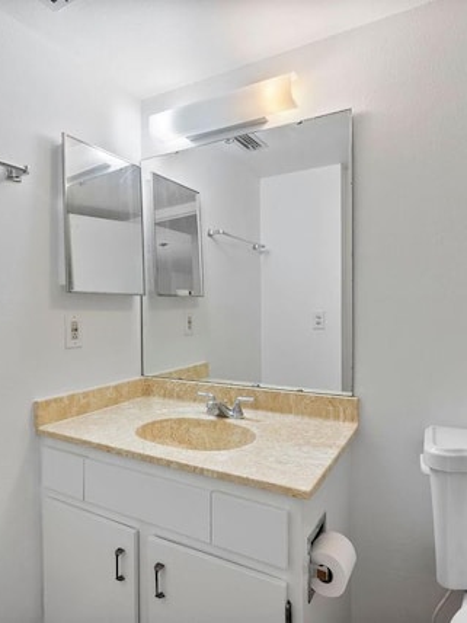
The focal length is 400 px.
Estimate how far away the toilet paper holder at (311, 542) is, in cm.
103.7
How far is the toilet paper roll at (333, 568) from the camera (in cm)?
102.8
